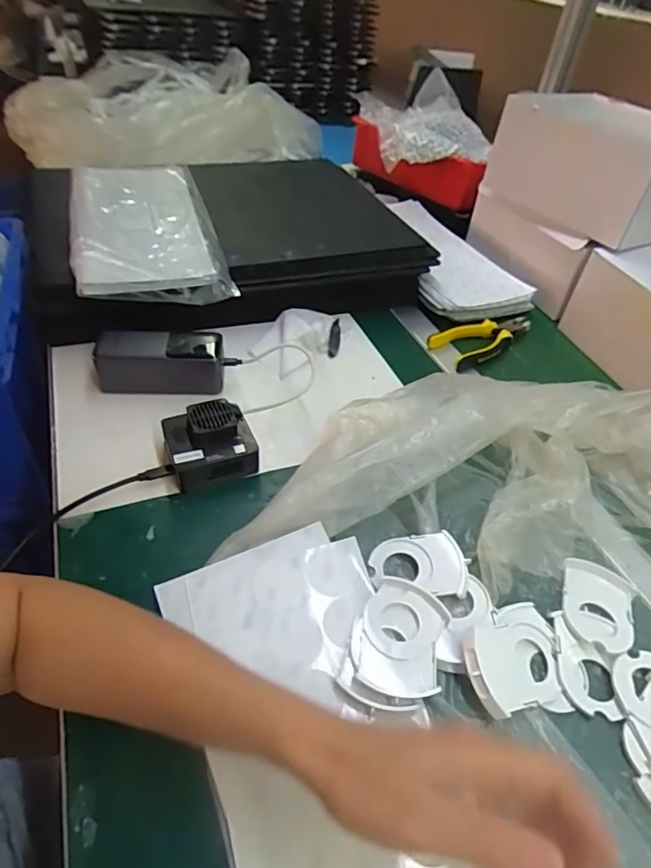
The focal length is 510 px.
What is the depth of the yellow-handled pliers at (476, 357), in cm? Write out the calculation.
Edge pixels: (428, 350), (528, 318)
Real span across the view ≈ 14.0 cm
Span in the image = √((528 - 428)² + (350 - 318)²) = 105 px
Distance from the camera = focal length × real span / span in the image = 510 × 14.0 / 105 = 68.0 cm
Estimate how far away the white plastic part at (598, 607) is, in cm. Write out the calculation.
Edge pixels: (605, 568), (605, 653)
Real span across the view ≈ 6.9 cm
Span in the image = 653 - 568 = 85 px
Distance from the camera = focal length × real span / span in the image = 510 × 6.9 / 85 = 41.4 cm
